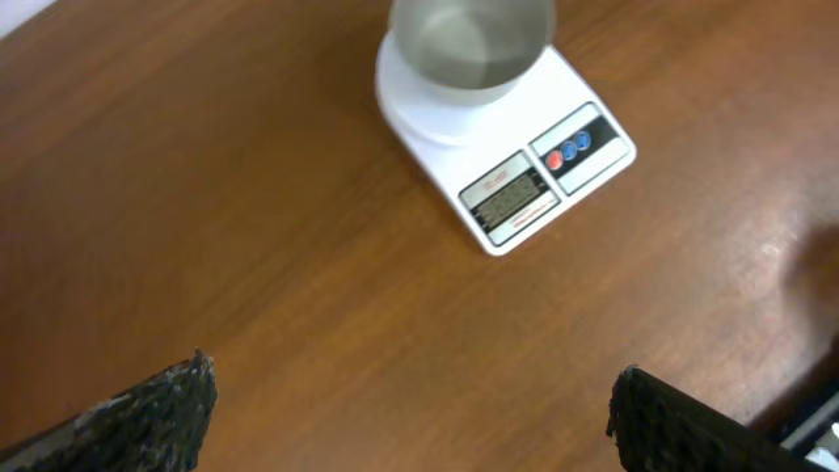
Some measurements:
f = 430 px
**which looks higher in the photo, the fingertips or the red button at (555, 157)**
The red button at (555, 157) is higher in the photo.

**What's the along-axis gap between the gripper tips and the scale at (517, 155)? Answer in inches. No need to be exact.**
11 in or so.

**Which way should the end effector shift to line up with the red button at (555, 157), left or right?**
It's right for the red button at (555, 157).

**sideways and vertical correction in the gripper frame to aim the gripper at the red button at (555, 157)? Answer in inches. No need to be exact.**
Move 4 in to the right and 1 in down.

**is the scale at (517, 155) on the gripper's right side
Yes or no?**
yes

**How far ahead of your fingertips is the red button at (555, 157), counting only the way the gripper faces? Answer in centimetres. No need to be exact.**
28 cm from the fingertips.

